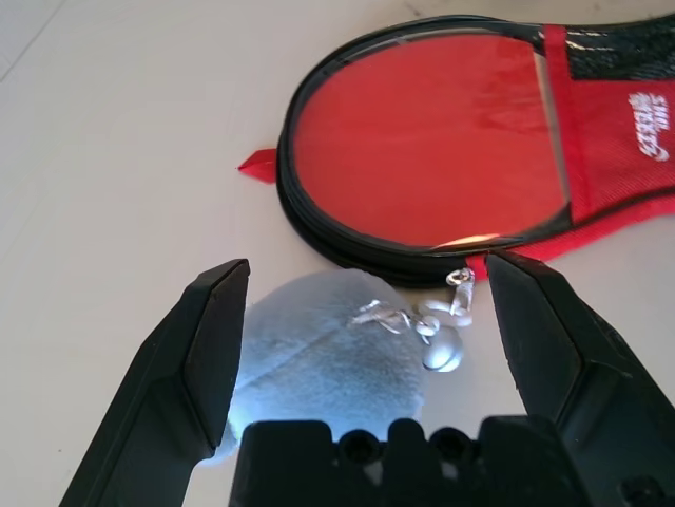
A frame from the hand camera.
Out of pixel 109,473 and pixel 17,186, the one further from the camera is pixel 17,186.
The distance from the camera to pixel 419,370 is 0.167 metres.
Seen from the camera, pixel 466,134 lies at a depth of 0.243 metres.
Relative to the camera, pixel 44,416 sits at a depth of 0.217 metres.
Of pixel 40,249 and pixel 624,190, the one nearer the lens is pixel 624,190.
The vector from pixel 40,249 to pixel 466,134 has a length of 0.278 metres.
